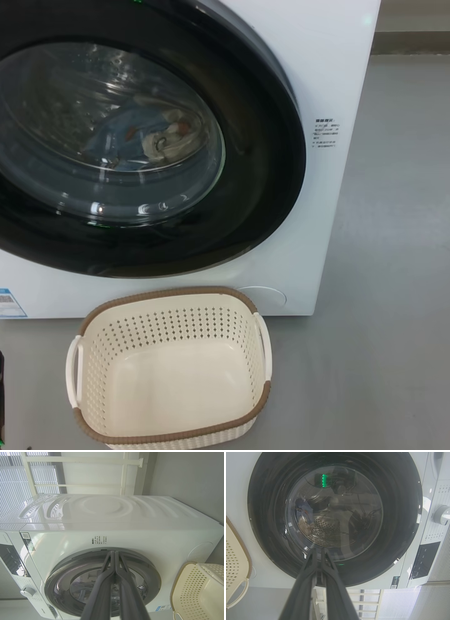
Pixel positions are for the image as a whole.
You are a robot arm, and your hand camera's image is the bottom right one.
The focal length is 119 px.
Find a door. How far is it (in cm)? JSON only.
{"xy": [400, 493], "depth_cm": 28.2}
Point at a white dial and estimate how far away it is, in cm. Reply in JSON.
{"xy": [443, 515], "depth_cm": 30.6}
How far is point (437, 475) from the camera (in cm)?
28.0
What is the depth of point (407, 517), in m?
0.295
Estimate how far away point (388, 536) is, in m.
0.333
